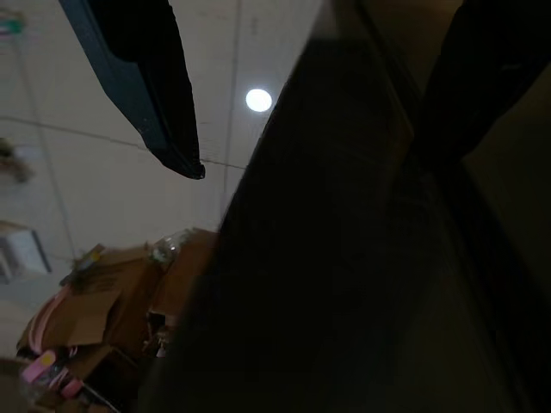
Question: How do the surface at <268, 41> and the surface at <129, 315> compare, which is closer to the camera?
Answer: The surface at <268, 41> sits closer.

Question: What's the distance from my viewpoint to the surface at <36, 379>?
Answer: About 922 millimeters.

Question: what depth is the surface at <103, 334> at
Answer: It's about 926 millimeters away.

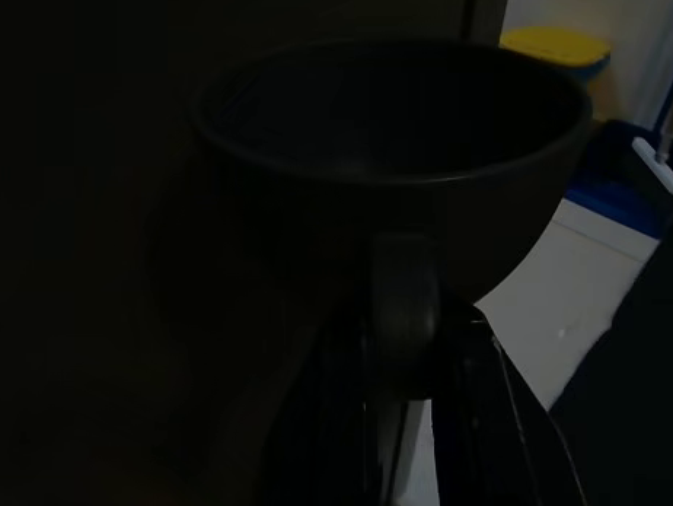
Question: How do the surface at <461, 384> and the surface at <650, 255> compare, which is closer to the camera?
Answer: The surface at <461, 384> sits closer.

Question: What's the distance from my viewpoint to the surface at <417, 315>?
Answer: About 93 millimeters.

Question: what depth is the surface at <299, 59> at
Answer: It's about 193 millimeters away.

